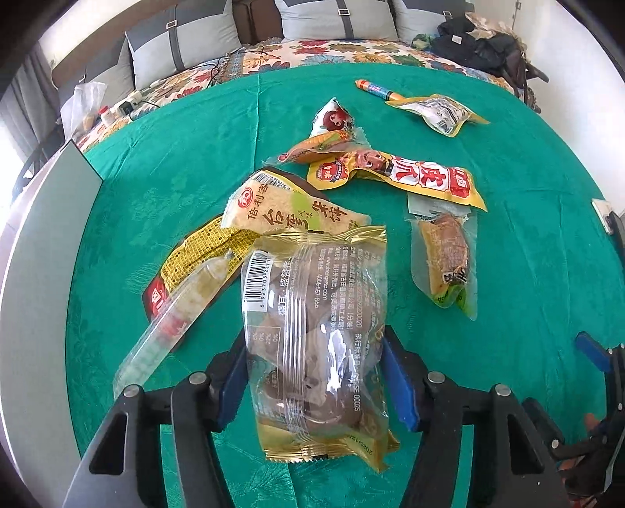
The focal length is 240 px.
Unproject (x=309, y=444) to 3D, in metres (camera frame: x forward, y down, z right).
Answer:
(0.086, 0.078, -0.003)

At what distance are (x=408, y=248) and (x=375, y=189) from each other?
0.201ft

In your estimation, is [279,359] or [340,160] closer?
[279,359]

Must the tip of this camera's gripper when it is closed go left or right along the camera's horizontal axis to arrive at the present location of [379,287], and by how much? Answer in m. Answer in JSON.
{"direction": "right", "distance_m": 0.027}

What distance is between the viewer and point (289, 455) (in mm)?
87

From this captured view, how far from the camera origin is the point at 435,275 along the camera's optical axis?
0.139m

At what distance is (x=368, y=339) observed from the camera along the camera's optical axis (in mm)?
91

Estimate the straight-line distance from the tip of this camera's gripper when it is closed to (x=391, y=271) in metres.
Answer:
0.071

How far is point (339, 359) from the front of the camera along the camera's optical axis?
0.088 metres

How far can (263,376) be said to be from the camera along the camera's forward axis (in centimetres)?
9.2

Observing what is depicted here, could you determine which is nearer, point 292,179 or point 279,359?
point 279,359

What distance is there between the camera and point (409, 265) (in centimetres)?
16.5

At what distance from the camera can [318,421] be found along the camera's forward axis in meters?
0.083

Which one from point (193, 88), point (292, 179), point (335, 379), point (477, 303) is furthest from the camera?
point (193, 88)

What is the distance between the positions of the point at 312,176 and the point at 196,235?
0.352ft

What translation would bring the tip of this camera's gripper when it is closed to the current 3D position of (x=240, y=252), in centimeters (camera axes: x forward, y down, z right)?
(3.4, -4.6, -5.3)

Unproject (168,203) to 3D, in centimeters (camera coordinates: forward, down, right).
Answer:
(20.8, -6.7, -15.1)

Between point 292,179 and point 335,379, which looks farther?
point 292,179

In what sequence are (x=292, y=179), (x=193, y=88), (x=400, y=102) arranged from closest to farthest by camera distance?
(x=292, y=179), (x=400, y=102), (x=193, y=88)

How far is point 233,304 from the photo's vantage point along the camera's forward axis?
160mm

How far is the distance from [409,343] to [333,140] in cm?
17.1

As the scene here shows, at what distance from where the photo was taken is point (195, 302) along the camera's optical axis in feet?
0.467

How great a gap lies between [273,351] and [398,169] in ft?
0.553

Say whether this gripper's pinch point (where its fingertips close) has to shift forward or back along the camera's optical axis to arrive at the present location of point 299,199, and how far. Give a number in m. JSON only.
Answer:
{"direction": "forward", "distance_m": 0.029}

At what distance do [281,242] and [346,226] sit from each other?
5.9 cm

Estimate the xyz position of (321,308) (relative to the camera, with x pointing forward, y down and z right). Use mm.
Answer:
(95, 16, 2)

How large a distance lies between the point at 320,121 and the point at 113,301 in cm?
26.7
